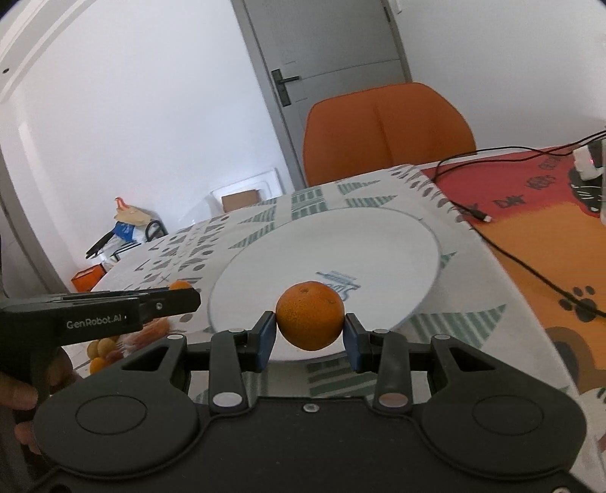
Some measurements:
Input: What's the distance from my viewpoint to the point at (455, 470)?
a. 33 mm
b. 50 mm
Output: a. 33 mm
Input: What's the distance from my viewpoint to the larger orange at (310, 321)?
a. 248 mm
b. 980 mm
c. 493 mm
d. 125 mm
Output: d. 125 mm
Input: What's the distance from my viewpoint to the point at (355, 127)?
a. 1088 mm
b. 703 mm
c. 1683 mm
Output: b. 703 mm
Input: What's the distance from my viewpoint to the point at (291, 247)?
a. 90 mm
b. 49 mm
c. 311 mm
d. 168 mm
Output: c. 311 mm
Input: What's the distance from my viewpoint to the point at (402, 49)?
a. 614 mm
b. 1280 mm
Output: b. 1280 mm
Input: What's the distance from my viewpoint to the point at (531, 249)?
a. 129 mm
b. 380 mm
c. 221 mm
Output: c. 221 mm
